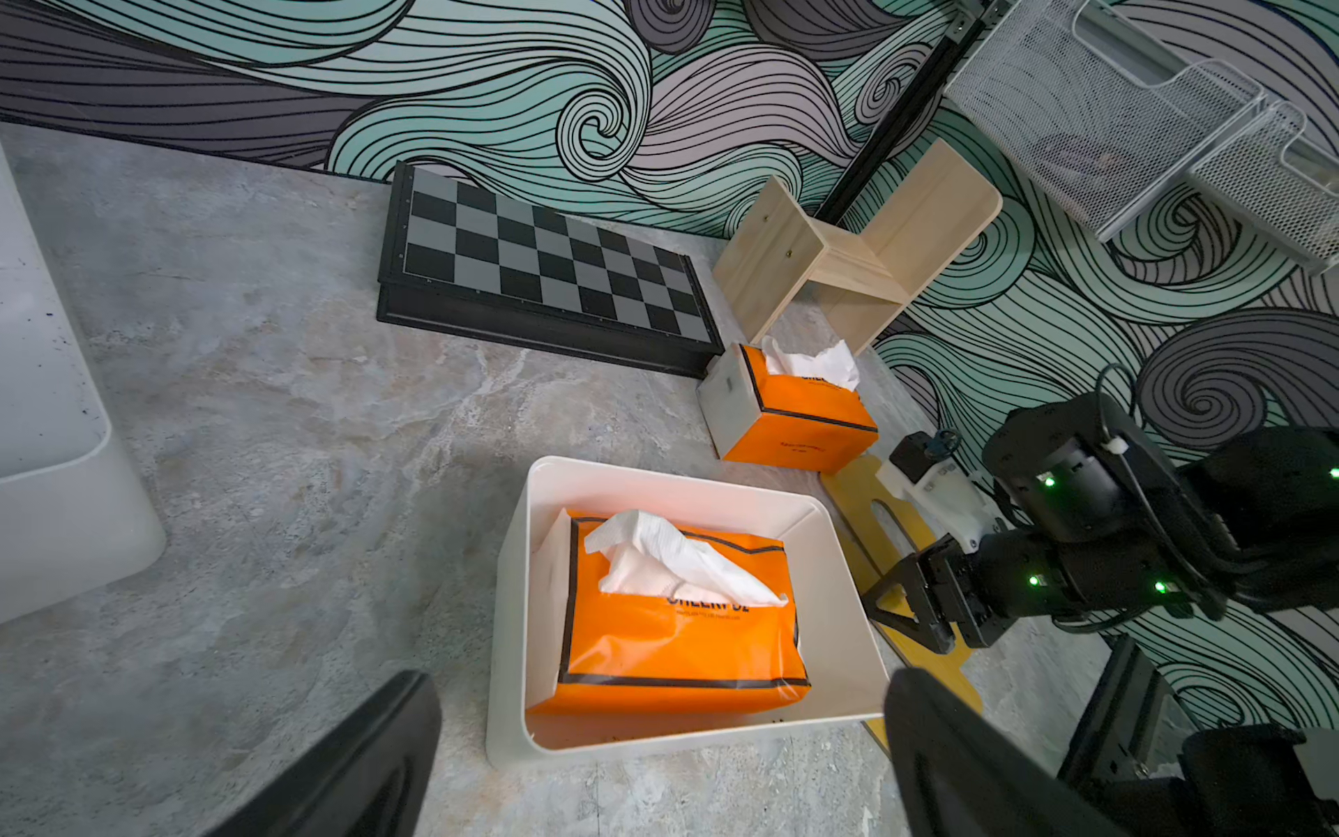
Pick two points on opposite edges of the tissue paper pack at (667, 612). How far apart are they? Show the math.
Real span ≈ 8.9 cm
Edge pixels: (667, 533), (667, 711)
Span in the image = 711 - 533 = 178 px
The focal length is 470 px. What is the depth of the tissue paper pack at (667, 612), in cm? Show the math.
Distance from the camera = focal length · real span / span in the image = 470 · 8.9 / 178 = 23.5 cm
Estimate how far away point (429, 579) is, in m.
0.28
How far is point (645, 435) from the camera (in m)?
0.43
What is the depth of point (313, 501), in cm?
27.6
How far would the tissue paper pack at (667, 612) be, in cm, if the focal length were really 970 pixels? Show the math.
Distance from the camera = focal length · real span / span in the image = 970 · 8.9 / 178 = 48.5 cm
